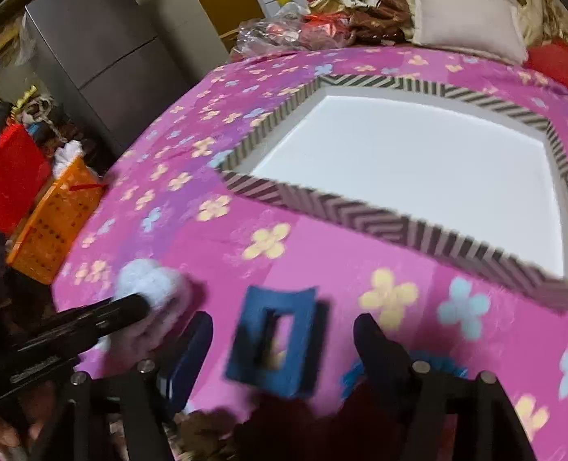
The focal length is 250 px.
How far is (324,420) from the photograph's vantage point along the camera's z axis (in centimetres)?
11.1

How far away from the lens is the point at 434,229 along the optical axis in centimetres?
12.3

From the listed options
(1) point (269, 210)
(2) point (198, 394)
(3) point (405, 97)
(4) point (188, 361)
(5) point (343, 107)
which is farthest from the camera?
(5) point (343, 107)

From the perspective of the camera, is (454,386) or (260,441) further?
(260,441)

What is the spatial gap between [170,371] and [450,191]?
22.1 cm

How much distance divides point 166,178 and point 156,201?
50 mm

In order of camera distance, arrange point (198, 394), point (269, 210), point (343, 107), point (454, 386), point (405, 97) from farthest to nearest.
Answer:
point (343, 107)
point (405, 97)
point (269, 210)
point (198, 394)
point (454, 386)

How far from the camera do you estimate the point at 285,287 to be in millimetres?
175

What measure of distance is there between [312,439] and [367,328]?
8.0 cm

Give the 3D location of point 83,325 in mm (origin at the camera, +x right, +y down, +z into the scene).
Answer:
(-111, 50, 97)

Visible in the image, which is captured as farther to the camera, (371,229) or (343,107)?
(343,107)

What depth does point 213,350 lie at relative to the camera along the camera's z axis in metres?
0.162

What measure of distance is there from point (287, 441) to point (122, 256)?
0.289 m

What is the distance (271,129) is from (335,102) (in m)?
0.112

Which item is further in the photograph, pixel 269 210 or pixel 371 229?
pixel 269 210

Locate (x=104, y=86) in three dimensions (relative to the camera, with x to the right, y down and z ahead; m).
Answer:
(-0.833, -0.703, 0.797)

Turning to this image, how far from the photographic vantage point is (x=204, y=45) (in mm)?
1169

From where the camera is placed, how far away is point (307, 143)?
10.64 inches

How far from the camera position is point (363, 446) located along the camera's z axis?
3.66 inches

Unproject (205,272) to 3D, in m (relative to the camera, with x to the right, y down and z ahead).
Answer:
(-0.069, 0.036, 0.209)

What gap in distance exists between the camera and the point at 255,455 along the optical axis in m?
0.106

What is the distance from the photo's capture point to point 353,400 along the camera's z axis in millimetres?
113

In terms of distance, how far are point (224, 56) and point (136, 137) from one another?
713mm
